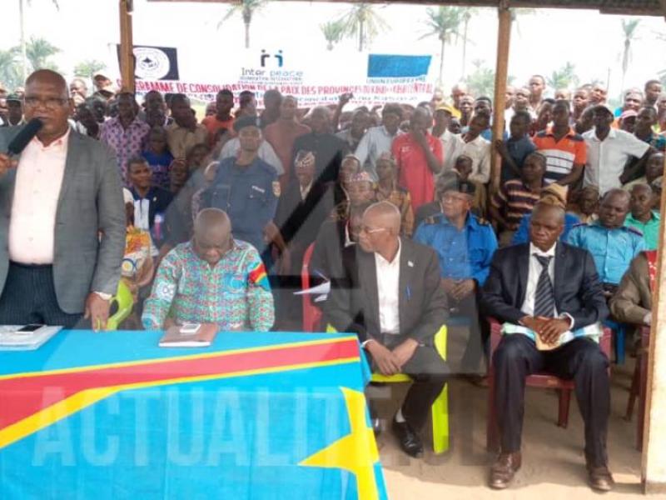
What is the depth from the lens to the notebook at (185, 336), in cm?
259.6
